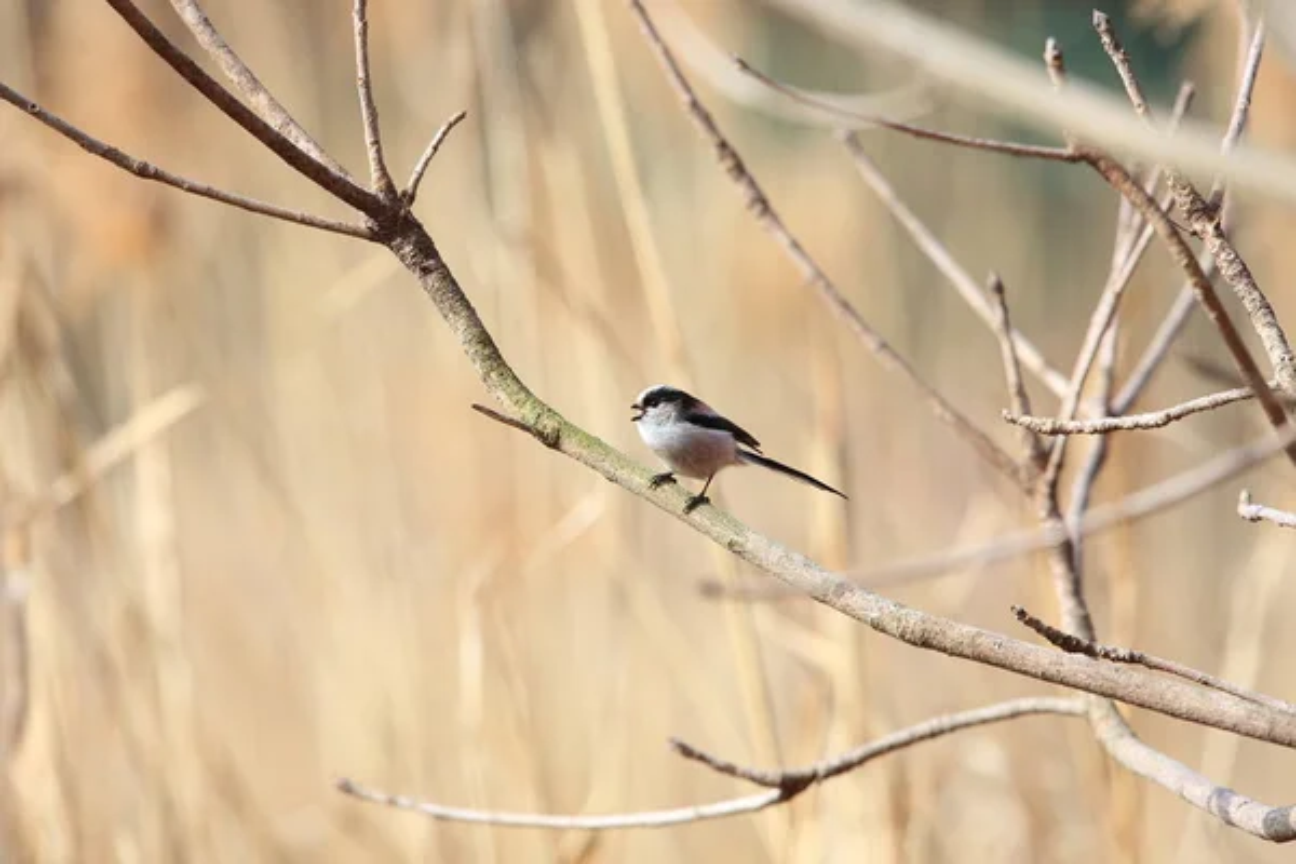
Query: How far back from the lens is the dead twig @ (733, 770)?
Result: 1.01 m.
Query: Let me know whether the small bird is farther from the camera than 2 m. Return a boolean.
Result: False
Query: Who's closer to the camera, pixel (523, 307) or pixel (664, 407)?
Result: Pixel (664, 407).
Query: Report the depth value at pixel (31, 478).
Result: 1.61 m.
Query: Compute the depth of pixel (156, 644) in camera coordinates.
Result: 1.63 m.
